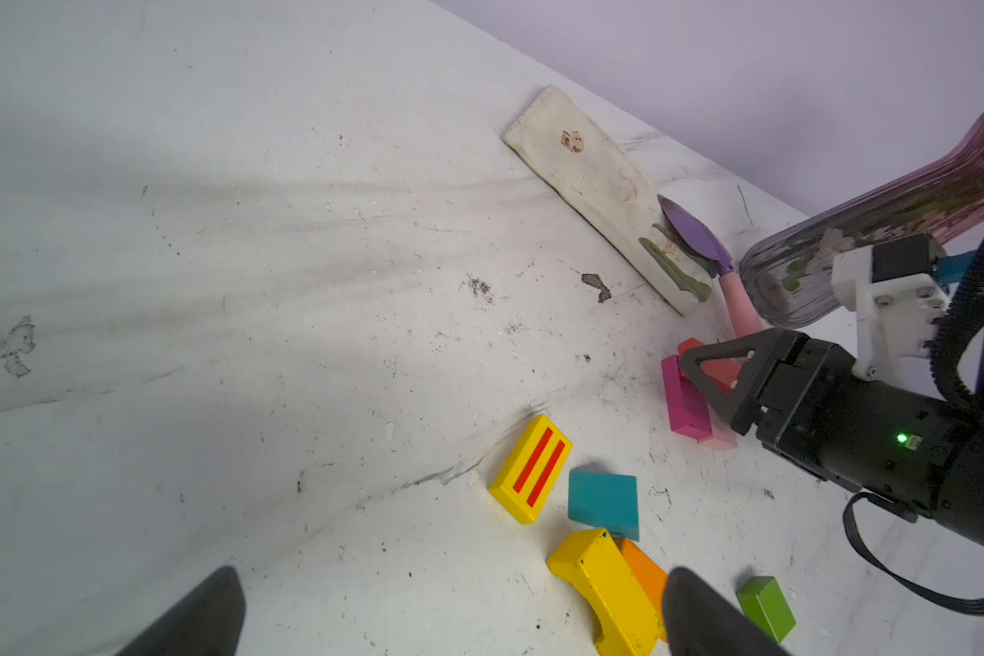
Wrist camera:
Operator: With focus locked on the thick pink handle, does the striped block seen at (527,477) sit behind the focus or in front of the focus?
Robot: In front of the focus.
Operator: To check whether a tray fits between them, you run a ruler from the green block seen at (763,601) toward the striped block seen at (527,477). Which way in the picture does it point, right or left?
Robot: Left.
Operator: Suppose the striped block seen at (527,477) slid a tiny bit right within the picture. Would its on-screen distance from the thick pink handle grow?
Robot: No.
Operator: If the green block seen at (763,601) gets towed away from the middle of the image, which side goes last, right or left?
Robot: Left.
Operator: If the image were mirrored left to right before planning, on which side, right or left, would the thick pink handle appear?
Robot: Left.
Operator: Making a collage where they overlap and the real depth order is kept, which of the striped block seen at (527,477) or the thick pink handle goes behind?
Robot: The thick pink handle.
